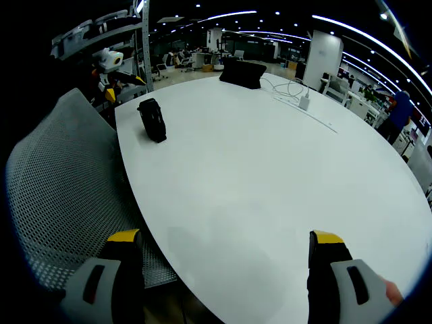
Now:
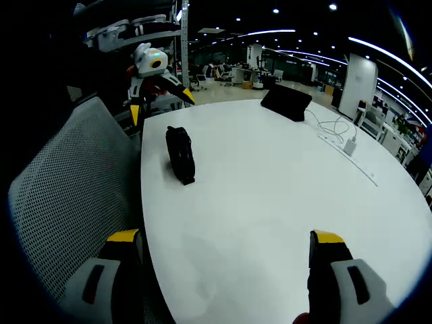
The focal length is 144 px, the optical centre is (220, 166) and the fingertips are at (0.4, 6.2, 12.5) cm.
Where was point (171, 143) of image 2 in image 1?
[144, 111]
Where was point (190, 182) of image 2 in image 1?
[163, 139]
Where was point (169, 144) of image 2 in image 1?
[142, 113]
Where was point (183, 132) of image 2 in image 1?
[153, 100]
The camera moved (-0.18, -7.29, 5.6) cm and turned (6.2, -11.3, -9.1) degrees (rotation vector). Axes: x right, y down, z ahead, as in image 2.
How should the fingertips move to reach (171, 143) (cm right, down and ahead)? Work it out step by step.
Match in image 1: (144, 111)
Lens distortion: too large to triangulate
Depth by eye ≈ 27.1 cm
Right of the camera ≈ -9.9 cm
Down from the camera ≈ -4.6 cm
Offset = (right, down, depth) − fingertips = (-9.9, -4.6, 27.1) − (0.4, 6.2, 12.5) = (-10.3, -10.8, 14.6) cm
Between the fingers? no
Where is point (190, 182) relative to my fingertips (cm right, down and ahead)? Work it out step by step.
Match in image 1: (163, 139)
Lens distortion: too large to triangulate
Depth by eye ≈ 28.0 cm
Right of the camera ≈ -6.0 cm
Down from the camera ≈ 3.1 cm
Offset = (right, down, depth) − fingertips = (-6.0, 3.1, 28.0) − (0.4, 6.2, 12.5) = (-6.4, -3.1, 15.5) cm
Between the fingers? no
